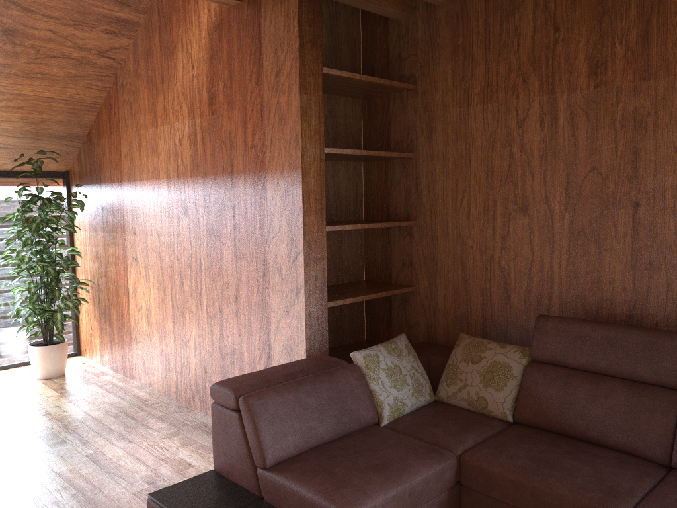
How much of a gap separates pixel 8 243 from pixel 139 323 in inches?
43.9

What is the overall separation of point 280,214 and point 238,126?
573mm

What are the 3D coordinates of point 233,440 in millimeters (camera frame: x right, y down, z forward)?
(-451, 716, 2296)

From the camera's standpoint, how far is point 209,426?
133 inches

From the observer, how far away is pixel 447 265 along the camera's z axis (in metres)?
3.22

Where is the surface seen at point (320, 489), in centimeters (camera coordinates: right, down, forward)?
(-9, 79, 199)

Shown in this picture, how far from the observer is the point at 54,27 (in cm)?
351

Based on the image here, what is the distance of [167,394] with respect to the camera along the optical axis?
3.91 metres

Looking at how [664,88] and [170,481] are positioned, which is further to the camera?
[170,481]

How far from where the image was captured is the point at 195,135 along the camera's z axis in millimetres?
3389

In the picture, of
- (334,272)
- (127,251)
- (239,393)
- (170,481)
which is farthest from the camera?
(127,251)

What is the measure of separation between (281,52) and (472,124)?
103 centimetres

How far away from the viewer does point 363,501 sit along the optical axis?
76.1 inches

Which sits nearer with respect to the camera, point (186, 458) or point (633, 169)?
point (633, 169)

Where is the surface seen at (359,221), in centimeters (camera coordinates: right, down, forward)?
(7, -20, 331)

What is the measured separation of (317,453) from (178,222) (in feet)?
6.23

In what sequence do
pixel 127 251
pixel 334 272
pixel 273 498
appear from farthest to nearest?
pixel 127 251, pixel 334 272, pixel 273 498

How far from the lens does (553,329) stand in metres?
2.57

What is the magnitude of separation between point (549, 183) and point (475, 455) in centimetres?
130

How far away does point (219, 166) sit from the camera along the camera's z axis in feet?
10.6

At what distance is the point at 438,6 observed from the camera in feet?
10.3

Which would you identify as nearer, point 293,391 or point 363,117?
point 293,391

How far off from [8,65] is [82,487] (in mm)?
2594
